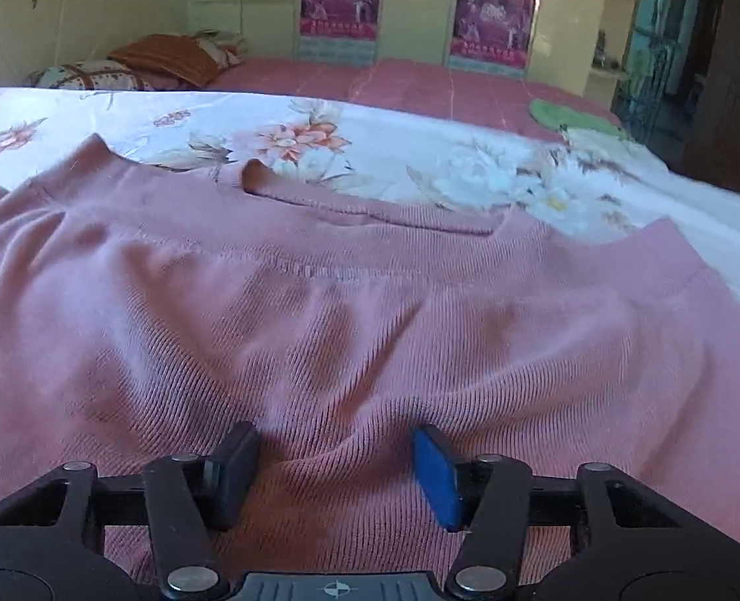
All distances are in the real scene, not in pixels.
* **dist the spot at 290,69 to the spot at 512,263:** 1786 millimeters
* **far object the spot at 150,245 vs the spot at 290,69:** The spot at 290,69
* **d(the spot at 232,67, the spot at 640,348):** 1946 millimeters
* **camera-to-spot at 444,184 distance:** 301 millimeters
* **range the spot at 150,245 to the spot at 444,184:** 187 millimeters
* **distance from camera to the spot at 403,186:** 292 millimeters
